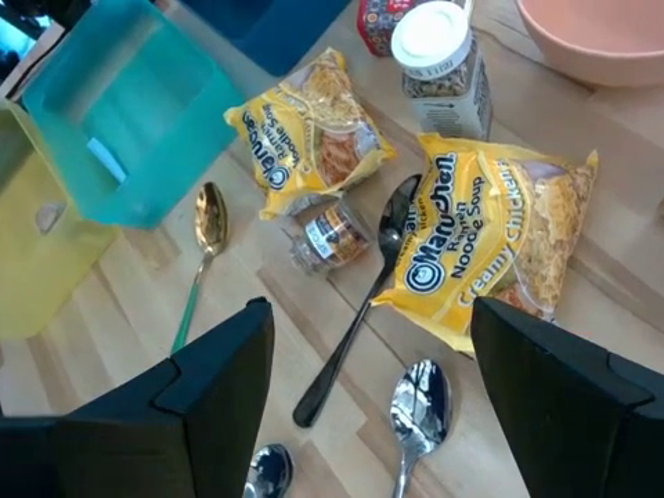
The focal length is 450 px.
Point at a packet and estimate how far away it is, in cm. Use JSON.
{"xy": [501, 199], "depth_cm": 25.9}
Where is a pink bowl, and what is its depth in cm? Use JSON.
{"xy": [614, 42], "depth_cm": 30.8}
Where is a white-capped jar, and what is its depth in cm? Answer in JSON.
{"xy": [436, 53], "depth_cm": 24.9}
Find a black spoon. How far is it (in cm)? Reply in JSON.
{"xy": [390, 235], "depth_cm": 32.3}
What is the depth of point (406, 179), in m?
0.355
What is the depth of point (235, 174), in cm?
43.3
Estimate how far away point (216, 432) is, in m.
0.069
